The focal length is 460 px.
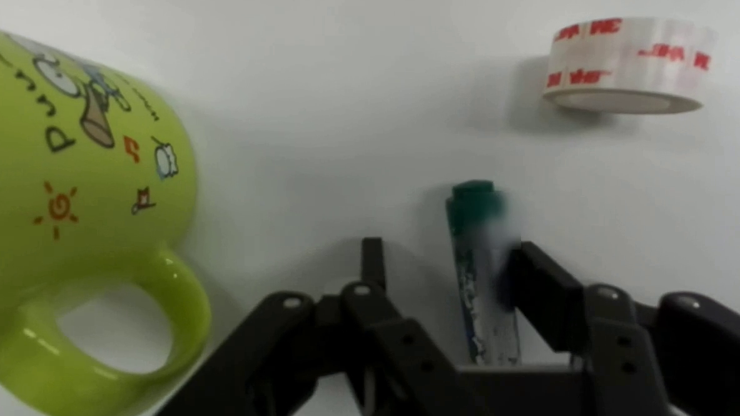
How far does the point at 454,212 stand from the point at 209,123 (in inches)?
3.76

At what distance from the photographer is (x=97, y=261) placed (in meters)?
0.121

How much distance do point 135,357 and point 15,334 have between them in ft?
0.310

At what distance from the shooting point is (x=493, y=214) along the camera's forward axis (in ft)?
0.491

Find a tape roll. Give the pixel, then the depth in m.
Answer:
[627, 64], 0.122 m

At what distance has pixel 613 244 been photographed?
169mm

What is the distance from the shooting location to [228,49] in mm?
168

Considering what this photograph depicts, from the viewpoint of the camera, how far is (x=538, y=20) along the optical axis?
0.161m

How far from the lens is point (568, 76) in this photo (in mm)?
132

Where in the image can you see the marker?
(482, 291)

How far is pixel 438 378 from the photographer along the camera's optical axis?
8.4 cm

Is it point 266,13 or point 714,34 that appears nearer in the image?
point 714,34

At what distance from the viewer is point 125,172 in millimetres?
126

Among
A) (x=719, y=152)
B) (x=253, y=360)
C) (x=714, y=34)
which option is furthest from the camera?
(x=719, y=152)

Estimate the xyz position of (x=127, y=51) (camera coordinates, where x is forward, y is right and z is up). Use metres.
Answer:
(0.169, -0.089, 0.058)

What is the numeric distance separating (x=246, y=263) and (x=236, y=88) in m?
0.066

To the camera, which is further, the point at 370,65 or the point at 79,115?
the point at 370,65

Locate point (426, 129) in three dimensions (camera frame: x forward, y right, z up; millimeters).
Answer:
(167, 20, 28)

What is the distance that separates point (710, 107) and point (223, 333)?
19.7 centimetres
